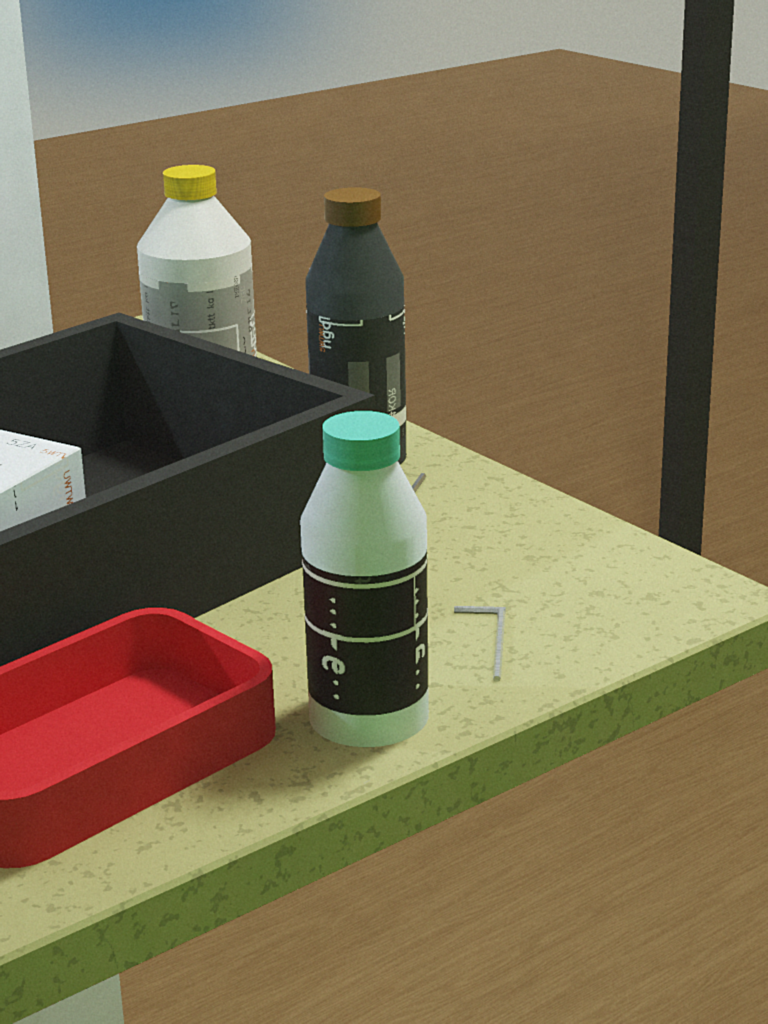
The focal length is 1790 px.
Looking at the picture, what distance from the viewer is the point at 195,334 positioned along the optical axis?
1.046m

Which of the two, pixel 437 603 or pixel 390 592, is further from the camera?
pixel 437 603

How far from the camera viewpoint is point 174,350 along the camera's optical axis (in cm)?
97.2

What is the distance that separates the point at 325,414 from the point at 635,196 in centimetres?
427.2

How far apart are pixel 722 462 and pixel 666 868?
49.84 inches

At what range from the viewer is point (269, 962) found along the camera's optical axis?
203.4 centimetres

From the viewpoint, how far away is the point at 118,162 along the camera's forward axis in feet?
17.945

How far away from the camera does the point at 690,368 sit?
250.4 centimetres

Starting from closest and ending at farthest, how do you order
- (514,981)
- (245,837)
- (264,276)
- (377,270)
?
(245,837) < (377,270) < (514,981) < (264,276)

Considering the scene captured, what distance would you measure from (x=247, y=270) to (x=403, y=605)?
0.394m

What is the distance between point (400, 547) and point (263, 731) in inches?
3.91

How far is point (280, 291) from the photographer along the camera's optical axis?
427.7cm

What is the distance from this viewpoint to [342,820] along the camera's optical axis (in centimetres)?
69.8

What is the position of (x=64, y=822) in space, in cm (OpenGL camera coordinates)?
(-11.9, -11.6, -66.9)

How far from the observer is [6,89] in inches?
53.06

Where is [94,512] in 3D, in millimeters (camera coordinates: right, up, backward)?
(-125, 0, -775)

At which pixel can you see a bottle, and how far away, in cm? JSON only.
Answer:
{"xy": [198, 264], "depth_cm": 102.8}

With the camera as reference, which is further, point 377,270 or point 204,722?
point 377,270
